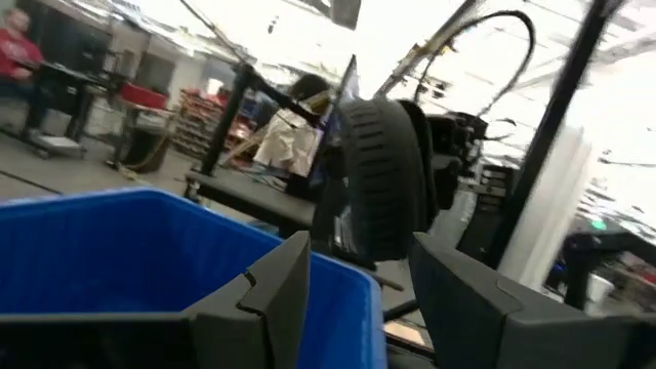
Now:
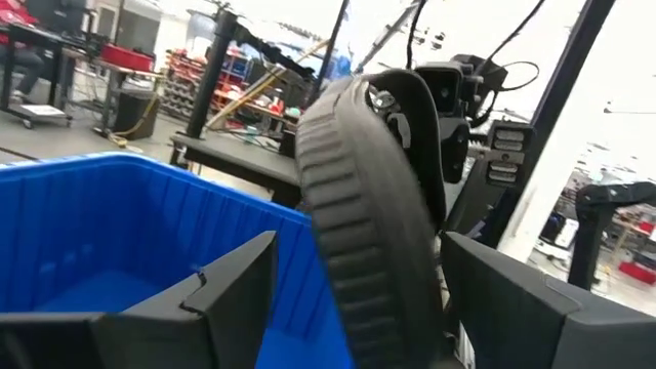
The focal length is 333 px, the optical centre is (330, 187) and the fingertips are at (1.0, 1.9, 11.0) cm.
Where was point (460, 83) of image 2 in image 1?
[455, 131]
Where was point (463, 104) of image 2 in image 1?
[458, 149]
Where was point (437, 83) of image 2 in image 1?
[436, 130]
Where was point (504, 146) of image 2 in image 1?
[489, 182]
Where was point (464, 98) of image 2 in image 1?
[459, 144]
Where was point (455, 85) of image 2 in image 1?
[451, 132]
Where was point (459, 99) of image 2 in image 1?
[454, 144]
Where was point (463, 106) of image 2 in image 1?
[458, 151]
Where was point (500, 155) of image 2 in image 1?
[485, 188]
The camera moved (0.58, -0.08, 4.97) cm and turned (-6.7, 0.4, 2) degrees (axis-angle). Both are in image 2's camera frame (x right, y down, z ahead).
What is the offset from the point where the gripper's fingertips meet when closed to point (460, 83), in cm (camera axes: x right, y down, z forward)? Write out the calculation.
In image 1: (455, 131)
Lens distortion: small
Without the rotation = (455, 131) rotated by (6.7, -0.4, -2) degrees = (453, 86)
Parallax in x = 453 - 460 = -7 px, too small to triangulate
Estimated depth ~ 31.3 cm
Right of the camera = (x - centre x) * depth / focal length = (460 - 330) * 31.3 / 333 = 12.2 cm
Down from the camera = (y - centre y) * depth / focal length = (83 - 187) * 31.3 / 333 = -9.8 cm
From the fingertips = (right, down, depth) - fingertips = (12.2, -9.8, 31.3) - (1.0, 1.9, 11.0) = (11.2, -11.7, 20.3) cm
If I closed now, would that point be between the fingertips? no
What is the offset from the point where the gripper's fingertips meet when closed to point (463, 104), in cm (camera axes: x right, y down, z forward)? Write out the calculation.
In image 1: (458, 149)
Lens distortion: small
Without the rotation = (458, 149) rotated by (6.7, -0.4, -2) degrees = (456, 104)
Parallax in x = 456 - 463 = -7 px, too small to triangulate
Estimated depth ~ 32.3 cm
Right of the camera ~ 13.0 cm
Down from the camera ~ -8.2 cm
From the fingertips = (right, down, depth) - fingertips = (13.0, -8.2, 32.3) - (1.0, 1.9, 11.0) = (12.0, -10.1, 21.3) cm
If I closed now, would that point be between the fingertips? no
